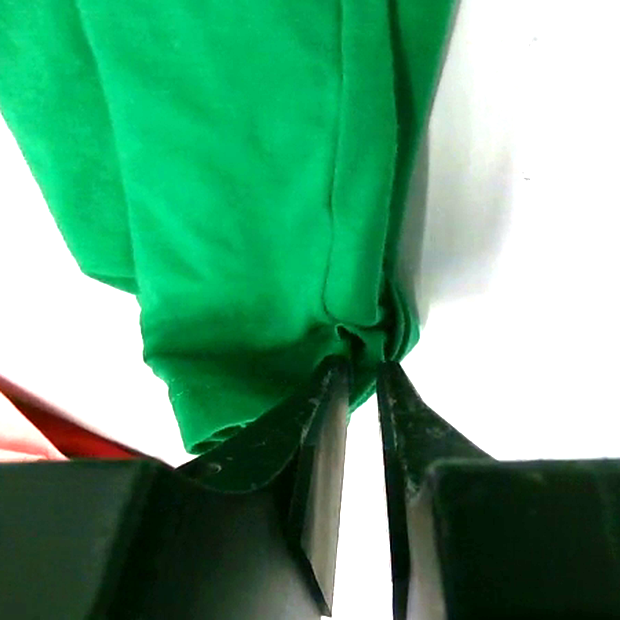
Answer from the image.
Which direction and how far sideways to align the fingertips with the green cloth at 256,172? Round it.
left by 1 inch
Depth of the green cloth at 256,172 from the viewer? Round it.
5 inches
